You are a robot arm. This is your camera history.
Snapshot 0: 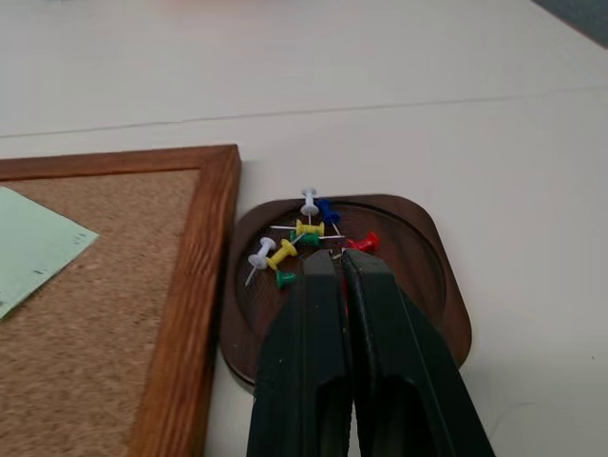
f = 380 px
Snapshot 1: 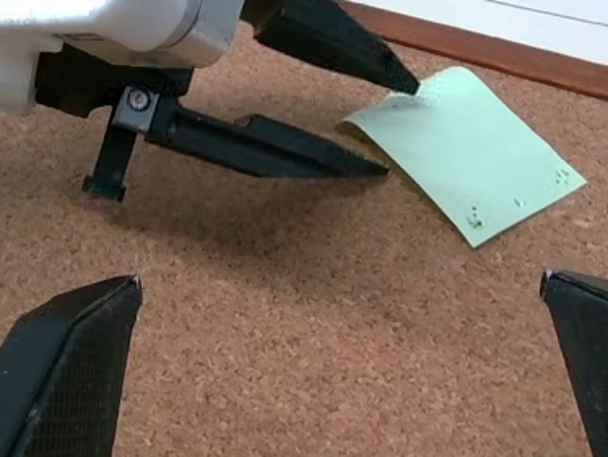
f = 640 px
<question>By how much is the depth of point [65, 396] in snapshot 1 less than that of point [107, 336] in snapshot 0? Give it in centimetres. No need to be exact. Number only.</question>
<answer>7</answer>
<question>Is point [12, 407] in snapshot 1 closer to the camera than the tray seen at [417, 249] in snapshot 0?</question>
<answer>Yes.</answer>
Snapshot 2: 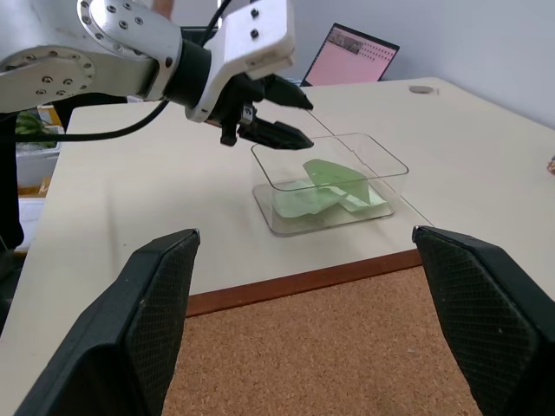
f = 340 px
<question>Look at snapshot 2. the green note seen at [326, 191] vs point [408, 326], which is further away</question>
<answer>green note seen at [326, 191]</answer>
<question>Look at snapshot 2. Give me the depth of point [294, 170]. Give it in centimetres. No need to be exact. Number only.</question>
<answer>42</answer>
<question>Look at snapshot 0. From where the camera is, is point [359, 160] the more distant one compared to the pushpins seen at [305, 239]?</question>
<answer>Yes.</answer>
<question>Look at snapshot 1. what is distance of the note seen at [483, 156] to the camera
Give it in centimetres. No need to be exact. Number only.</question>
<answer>21</answer>
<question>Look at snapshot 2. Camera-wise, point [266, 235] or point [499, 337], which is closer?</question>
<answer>point [499, 337]</answer>
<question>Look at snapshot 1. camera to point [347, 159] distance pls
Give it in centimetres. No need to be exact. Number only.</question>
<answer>20</answer>
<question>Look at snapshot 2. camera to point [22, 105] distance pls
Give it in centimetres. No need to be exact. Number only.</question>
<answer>22</answer>
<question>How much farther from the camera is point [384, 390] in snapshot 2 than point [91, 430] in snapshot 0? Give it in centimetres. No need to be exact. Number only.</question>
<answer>9</answer>
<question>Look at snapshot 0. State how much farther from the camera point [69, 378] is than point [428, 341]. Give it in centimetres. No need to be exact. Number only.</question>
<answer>6</answer>
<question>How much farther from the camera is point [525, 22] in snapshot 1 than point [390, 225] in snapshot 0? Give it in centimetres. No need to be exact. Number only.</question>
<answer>12</answer>
